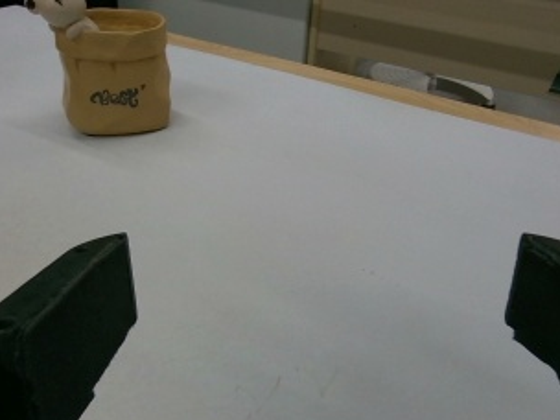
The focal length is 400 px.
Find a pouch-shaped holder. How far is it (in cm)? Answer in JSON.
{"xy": [116, 85], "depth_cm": 28.2}
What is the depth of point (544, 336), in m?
0.083
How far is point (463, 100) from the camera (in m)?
1.872
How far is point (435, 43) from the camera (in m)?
1.289
